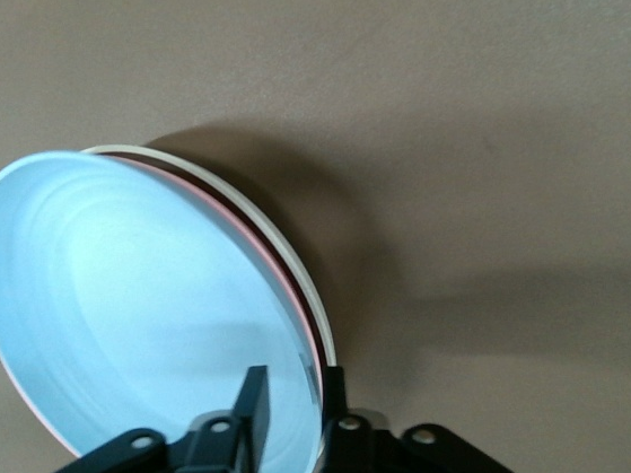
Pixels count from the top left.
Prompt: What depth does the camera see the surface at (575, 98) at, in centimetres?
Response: ~14.0 cm.

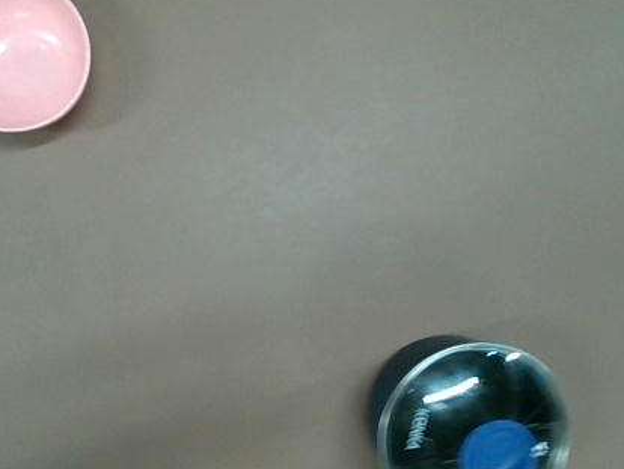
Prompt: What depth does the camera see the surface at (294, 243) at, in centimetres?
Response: ~57.0 cm.

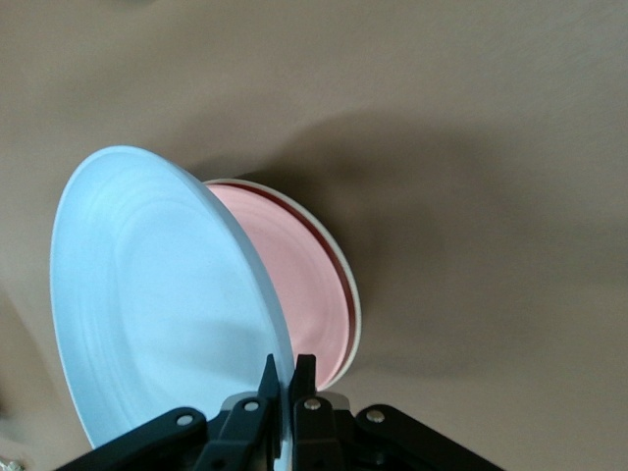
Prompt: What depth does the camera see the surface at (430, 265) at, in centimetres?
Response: ~26.5 cm.

